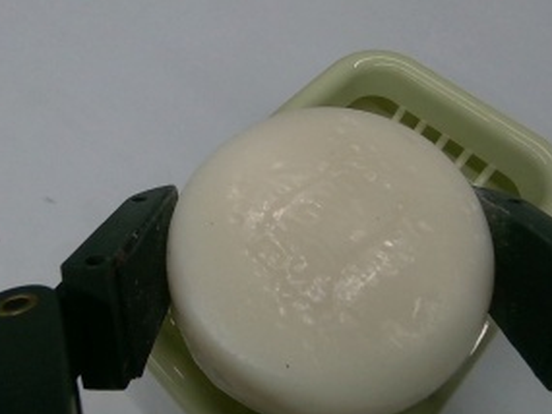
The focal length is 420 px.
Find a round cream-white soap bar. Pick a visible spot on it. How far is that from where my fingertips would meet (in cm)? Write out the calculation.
Where the fingertips would meet: at (319, 223), depth ≈ 11.2 cm
Round cream-white soap bar: at (330, 244), depth ≈ 7.4 cm
Ahead = object depth − fingertip depth = 7.4 − 11.2 = -3.8 cm
Right of the fingertips ≈ -0.1 cm
Down from the fingertips ≈ 0.1 cm
Straight-line distance = √(ahead² + right² + down²) = √((-3.8)² + (-0.1)² + 0.1²) = 3.8 cm
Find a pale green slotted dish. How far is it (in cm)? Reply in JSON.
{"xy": [376, 82], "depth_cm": 14.3}
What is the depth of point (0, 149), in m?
0.17
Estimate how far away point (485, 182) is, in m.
0.14
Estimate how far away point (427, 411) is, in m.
0.10
